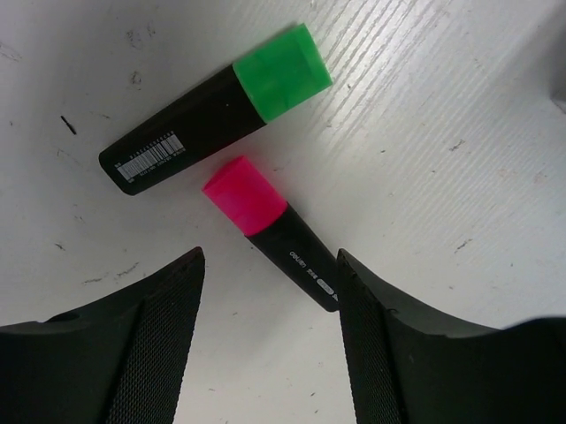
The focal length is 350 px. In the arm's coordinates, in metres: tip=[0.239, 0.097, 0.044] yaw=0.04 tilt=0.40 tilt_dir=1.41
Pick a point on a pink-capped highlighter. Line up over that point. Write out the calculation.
Pink-capped highlighter: pixel (270, 228)
Going straight down, the gripper lands at: (266, 233)
Gap right in the image ≈ 0.002 m
Gap up in the image ≈ 0.003 m
Image right, in the arm's axes = (cos(yaw), sin(yaw)) = (cos(0.04), sin(0.04)) = (0.999, 0.040)
Image up, in the arm's axes = (-sin(yaw), cos(yaw)) = (-0.040, 0.999)
Move = gap right * image right + gap up * image up = 0.002 * (0.999, 0.040) + 0.003 * (-0.040, 0.999) = (0.002, 0.003) m
Target = tip + move = (0.239, 0.097) + (0.002, 0.003) = (0.241, 0.100) m
Distance to move = sqrt(0.002^2 + 0.003^2) = 0.004 m
Lined up before the move (within 0.02 m)? 0.004 < 0.02, so yes
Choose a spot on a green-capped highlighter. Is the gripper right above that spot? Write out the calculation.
Green-capped highlighter: pixel (212, 110)
Going straight down, the gripper lands at: (266, 233)
Gap right in the image ≈ -0.021 m
Gap up in the image ≈ 0.057 m
Image right, in the arm's axes = (cos(yaw), sin(yaw)) = (cos(0.04), sin(0.04)) = (0.999, 0.040)
Image up, in the arm's axes = (-sin(yaw), cos(yaw)) = (-0.040, 0.999)
Move = gap right * image right + gap up * image up = -0.021 * (0.999, 0.040) + 0.057 * (-0.040, 0.999) = (-0.023, 0.056) m
Target = tip + move = (0.239, 0.097) + (-0.023, 0.056) = (0.216, 0.153) m
Distance to move = sqrt((-0.023)^2 + 0.056^2) = 0.061 m
Lined up (within 0.02 m)? 0.061 >= 0.02, so no
